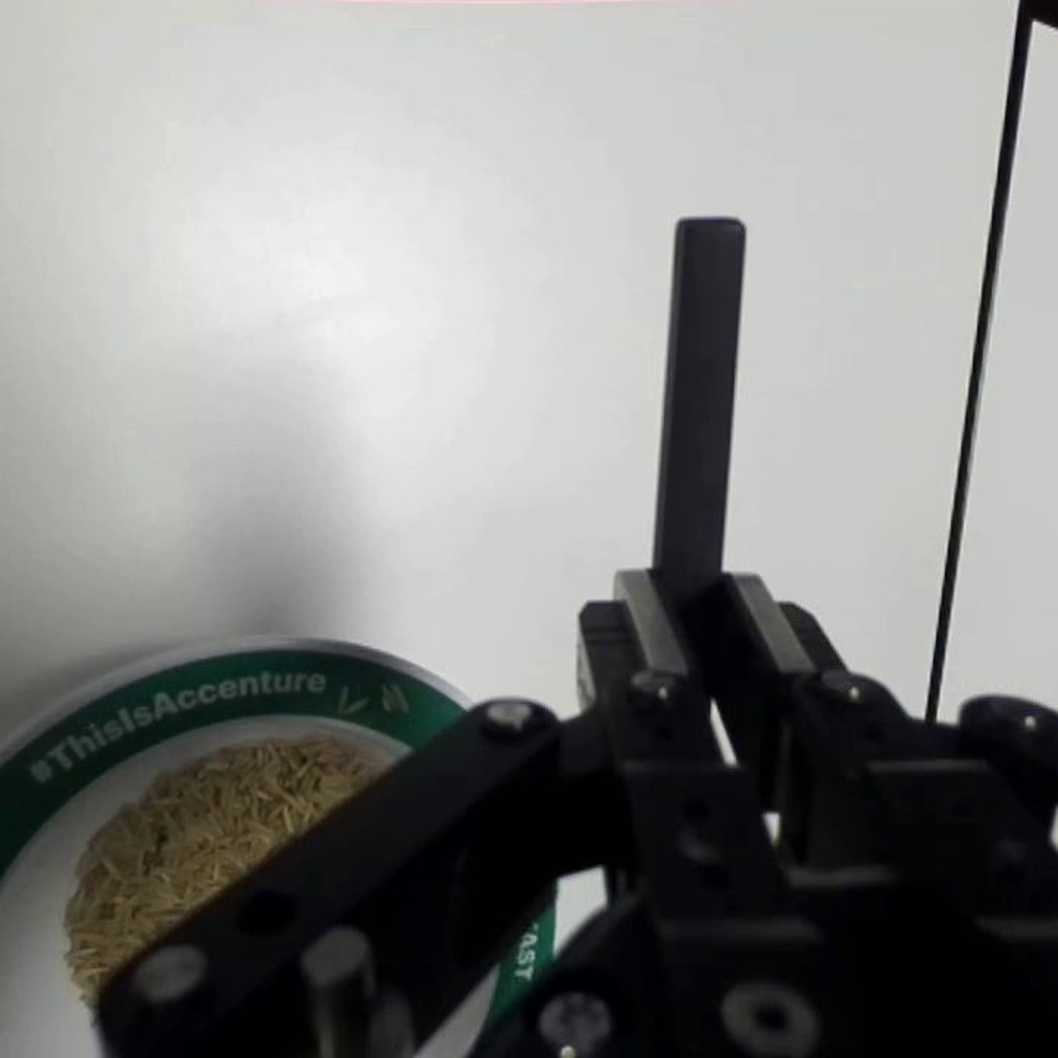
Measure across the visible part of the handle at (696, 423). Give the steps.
Physical span ~ 5.8 cm
Opposite edges: (685, 599), (711, 218)
Span in the image = sqrt((711 - 685)**2 + (599 - 218)**2) = 382 px
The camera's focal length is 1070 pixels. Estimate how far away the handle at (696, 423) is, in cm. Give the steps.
Depth = focal length * physical span / span in the image = 1070 * 5.8 / 382 = 16.2 cm
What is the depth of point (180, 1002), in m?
0.081
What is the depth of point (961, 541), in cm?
41.4
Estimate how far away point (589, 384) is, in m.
0.335
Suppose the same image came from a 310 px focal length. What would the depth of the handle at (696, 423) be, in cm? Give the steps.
Depth = focal length * physical span / span in the image = 310 * 5.8 / 382 = 4.7 cm
